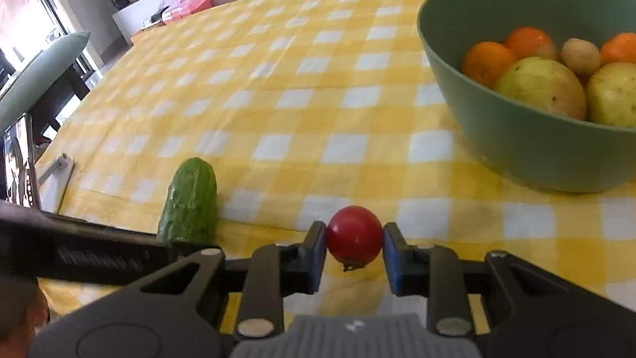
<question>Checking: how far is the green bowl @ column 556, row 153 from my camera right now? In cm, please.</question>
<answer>13.2</answer>
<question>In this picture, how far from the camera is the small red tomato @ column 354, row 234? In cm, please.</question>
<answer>13.2</answer>
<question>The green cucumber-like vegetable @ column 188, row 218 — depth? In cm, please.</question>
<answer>19.1</answer>
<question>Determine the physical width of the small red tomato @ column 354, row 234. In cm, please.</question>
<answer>2.4</answer>
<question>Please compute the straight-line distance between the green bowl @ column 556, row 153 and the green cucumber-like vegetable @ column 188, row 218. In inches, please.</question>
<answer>8.2</answer>
